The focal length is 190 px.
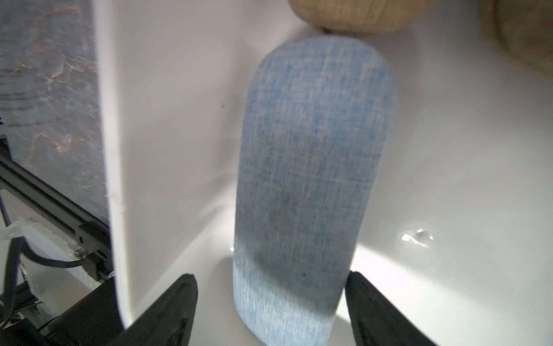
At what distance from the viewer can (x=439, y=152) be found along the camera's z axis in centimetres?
8.7

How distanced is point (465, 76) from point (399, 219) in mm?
65

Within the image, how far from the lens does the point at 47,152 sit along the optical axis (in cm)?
22.5

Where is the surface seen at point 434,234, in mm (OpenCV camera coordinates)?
(84, 30, 100)

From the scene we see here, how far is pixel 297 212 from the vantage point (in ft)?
0.280

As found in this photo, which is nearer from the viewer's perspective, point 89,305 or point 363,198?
point 363,198

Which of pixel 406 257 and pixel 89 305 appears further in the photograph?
pixel 89 305

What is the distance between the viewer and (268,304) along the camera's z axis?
10.4cm

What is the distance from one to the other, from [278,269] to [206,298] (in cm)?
6.7

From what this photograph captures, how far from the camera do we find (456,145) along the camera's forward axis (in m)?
0.084

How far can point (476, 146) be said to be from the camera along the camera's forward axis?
0.268 feet

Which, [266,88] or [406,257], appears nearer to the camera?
[266,88]

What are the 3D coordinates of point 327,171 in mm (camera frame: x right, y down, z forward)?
(22, -1, 77)

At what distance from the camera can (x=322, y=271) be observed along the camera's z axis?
3.42 inches

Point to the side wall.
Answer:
(179, 119)

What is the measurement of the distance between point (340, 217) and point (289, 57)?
0.063 meters

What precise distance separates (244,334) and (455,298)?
0.411 feet

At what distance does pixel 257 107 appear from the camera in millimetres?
82
